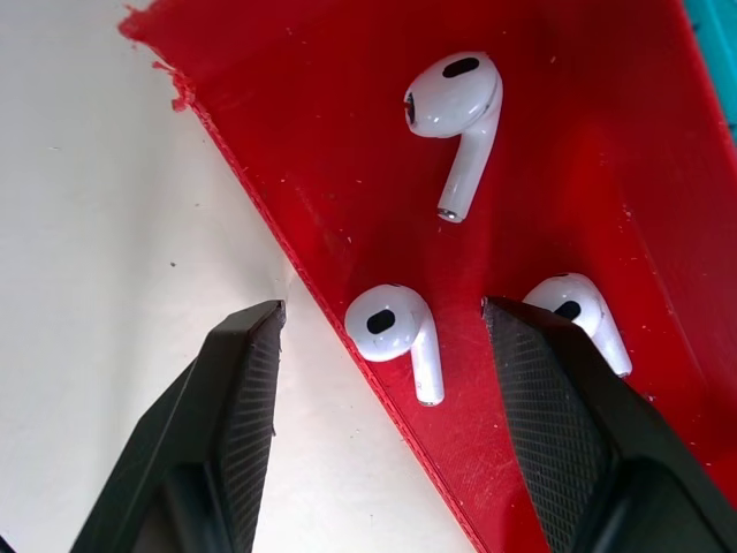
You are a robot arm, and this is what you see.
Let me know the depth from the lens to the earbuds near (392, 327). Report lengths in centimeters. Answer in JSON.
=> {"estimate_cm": 9.8}
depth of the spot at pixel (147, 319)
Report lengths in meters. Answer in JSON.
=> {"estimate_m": 0.120}
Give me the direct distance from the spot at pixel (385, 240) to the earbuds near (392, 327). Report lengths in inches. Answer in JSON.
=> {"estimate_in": 0.9}
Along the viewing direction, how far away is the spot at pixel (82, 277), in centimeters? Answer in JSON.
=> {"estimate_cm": 11.7}
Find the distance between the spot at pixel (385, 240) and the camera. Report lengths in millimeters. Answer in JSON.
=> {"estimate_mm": 110}
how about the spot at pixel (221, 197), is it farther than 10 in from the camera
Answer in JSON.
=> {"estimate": false}
